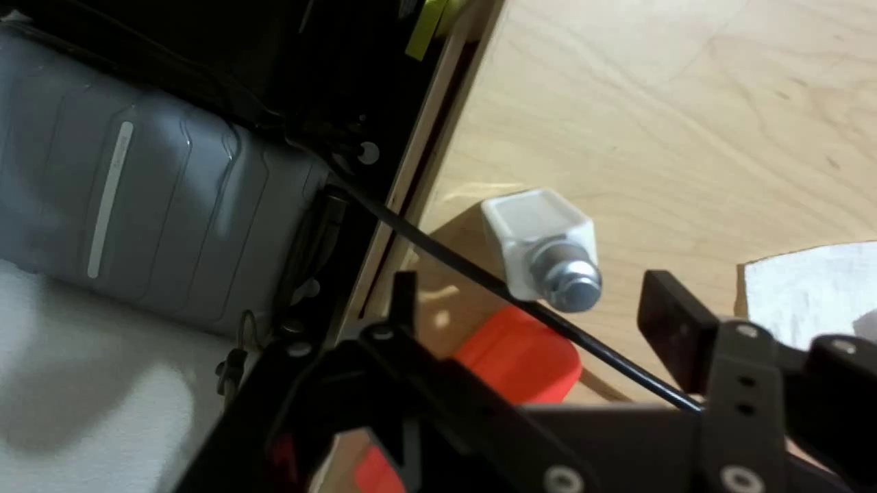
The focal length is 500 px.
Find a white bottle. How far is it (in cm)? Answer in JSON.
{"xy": [540, 230], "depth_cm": 16.7}
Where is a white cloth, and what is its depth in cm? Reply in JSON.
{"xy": [811, 286], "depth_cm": 23.9}
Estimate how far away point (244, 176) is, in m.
0.750
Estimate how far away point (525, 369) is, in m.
0.199
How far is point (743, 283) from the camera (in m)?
0.236
